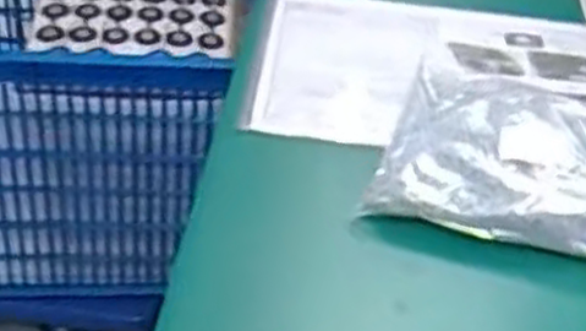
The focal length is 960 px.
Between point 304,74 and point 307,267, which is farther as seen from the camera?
point 304,74

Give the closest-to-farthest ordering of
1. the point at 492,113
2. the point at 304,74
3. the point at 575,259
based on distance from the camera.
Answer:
the point at 575,259 → the point at 492,113 → the point at 304,74

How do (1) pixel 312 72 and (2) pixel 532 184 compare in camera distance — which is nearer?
(2) pixel 532 184

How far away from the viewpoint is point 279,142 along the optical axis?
2.215 feet

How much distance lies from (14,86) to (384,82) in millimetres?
525

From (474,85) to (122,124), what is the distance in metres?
0.583

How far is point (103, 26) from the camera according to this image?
1.238 m

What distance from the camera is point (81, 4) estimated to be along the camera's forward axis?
126.0 centimetres

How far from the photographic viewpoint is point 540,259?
607 millimetres

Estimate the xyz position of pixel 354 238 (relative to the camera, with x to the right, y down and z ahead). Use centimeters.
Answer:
(4.0, 4.7, 62.7)

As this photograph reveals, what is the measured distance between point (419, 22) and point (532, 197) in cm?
26.5

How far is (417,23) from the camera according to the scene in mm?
827

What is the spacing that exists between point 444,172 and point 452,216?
0.113 ft

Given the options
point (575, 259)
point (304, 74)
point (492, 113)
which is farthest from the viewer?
point (304, 74)

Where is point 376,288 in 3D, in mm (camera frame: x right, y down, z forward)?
(52, 77, 606)

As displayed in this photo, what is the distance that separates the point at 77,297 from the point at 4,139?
0.280 m

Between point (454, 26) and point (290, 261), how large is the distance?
31.6 cm

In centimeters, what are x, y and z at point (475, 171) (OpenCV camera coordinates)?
(12.2, 0.4, 63.6)

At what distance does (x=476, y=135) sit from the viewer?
2.145 ft

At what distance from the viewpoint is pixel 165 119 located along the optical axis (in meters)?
1.190

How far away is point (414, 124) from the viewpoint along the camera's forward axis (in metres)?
0.693

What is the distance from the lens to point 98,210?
49.83 inches

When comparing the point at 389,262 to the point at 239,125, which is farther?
the point at 239,125
